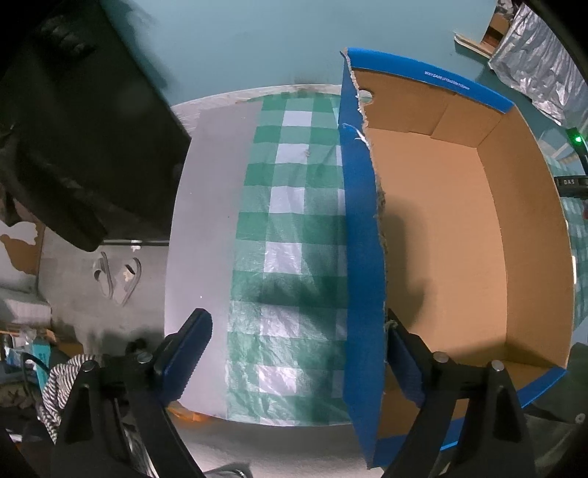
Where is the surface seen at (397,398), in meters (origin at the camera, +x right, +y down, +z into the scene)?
(0.100, 0.145, 0.163)

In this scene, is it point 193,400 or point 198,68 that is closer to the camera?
point 193,400

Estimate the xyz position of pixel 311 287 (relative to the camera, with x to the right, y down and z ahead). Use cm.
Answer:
(1.7, 3.7, 20.3)

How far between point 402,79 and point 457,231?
0.568 feet

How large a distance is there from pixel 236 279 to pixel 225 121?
0.208m

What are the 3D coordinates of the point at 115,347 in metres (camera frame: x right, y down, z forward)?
(-0.989, 0.559, 0.878)

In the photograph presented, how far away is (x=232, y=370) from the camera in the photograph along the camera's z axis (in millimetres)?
189

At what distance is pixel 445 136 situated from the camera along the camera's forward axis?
224mm

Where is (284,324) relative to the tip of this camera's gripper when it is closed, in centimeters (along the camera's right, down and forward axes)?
(-0.7, 3.5, 6.6)

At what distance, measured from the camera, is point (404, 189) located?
218 millimetres

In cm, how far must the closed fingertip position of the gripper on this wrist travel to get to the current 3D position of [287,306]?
7.3

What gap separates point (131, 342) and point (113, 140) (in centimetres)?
97.0

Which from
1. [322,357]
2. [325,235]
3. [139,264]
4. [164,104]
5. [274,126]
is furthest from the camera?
[139,264]

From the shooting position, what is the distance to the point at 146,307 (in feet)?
3.039

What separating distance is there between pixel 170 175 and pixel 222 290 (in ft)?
2.456

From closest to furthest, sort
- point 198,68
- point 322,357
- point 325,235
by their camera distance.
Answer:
point 322,357
point 325,235
point 198,68

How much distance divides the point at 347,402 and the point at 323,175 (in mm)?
223

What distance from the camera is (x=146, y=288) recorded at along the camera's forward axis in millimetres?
948

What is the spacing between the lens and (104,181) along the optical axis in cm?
41.5

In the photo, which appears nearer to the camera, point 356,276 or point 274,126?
point 356,276

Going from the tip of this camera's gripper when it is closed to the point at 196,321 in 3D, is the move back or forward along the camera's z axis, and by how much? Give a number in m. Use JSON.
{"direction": "back", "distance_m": 0.036}

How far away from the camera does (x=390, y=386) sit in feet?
0.560

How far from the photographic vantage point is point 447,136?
0.223m

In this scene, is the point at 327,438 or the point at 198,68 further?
the point at 198,68

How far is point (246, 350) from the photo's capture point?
0.193 metres

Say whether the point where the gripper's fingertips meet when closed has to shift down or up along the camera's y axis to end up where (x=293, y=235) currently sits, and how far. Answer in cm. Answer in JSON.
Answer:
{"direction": "up", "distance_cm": 4.6}

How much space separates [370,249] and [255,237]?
123 mm
